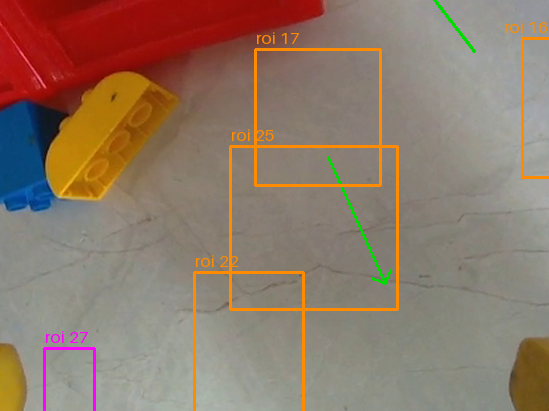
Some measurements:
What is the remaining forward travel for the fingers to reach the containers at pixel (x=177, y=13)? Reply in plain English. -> The axial distance from the jaws to the containers at pixel (x=177, y=13) is 13 centimetres.
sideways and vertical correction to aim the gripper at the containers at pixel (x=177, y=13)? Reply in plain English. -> To center the containers at pixel (x=177, y=13) on the tool axis, the gripper moves 3 centimetres left and 5 centimetres up.
